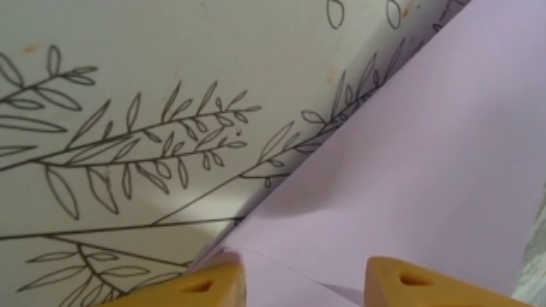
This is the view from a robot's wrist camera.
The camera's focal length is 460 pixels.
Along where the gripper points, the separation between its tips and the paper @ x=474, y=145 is 5 centimeters.
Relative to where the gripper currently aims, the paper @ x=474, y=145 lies 5 centimeters right and 1 centimeter up.
